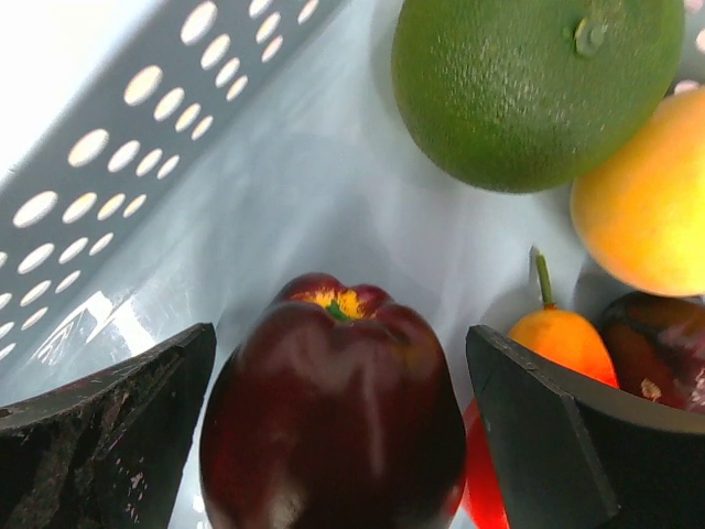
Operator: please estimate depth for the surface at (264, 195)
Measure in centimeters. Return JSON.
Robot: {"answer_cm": 14.6}
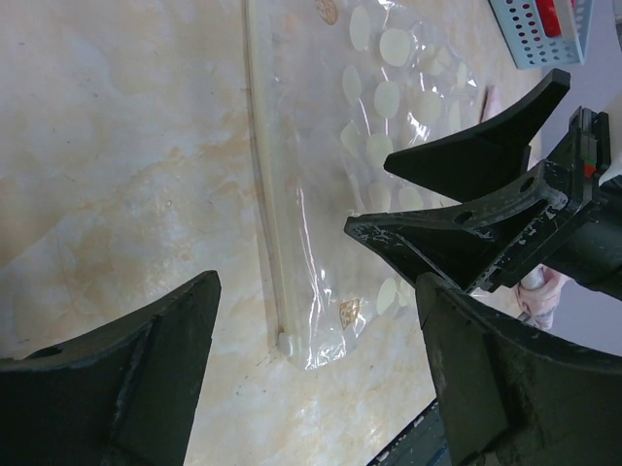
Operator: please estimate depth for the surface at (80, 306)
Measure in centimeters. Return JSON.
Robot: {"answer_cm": 16.4}
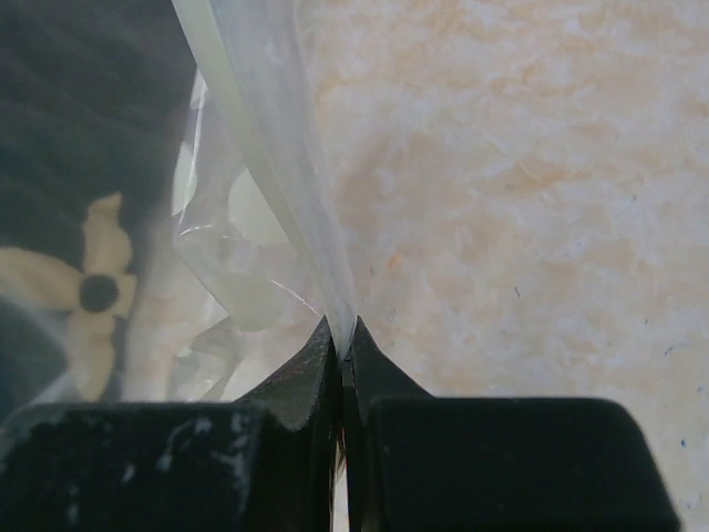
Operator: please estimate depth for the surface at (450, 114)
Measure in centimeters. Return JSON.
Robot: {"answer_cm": 36.1}
